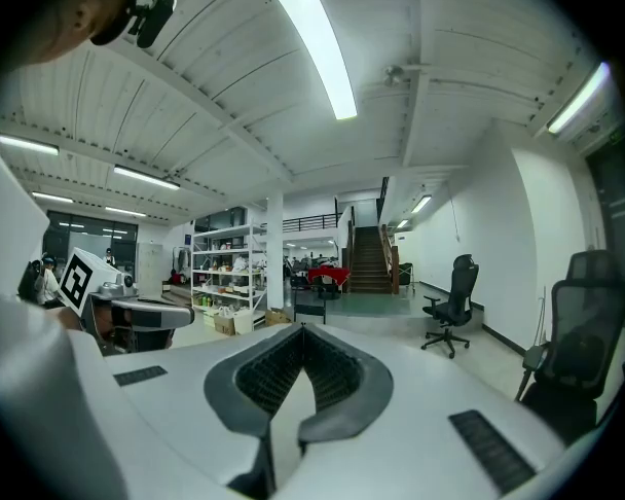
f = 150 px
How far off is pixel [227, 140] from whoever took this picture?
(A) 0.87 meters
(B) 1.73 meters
B
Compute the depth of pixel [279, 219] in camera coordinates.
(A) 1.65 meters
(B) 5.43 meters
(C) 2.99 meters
C
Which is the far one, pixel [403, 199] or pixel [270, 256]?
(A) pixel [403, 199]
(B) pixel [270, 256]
A
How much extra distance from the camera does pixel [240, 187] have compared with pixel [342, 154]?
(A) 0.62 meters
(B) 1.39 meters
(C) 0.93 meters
C
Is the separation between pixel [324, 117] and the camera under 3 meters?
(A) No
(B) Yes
B
